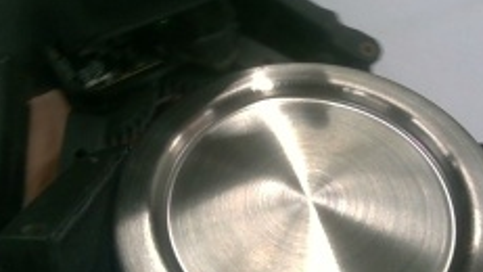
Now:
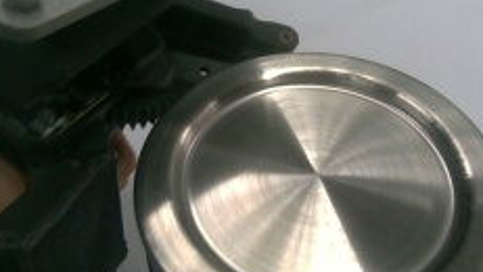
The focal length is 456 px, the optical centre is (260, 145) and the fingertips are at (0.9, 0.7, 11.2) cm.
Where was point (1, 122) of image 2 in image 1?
[53, 63]
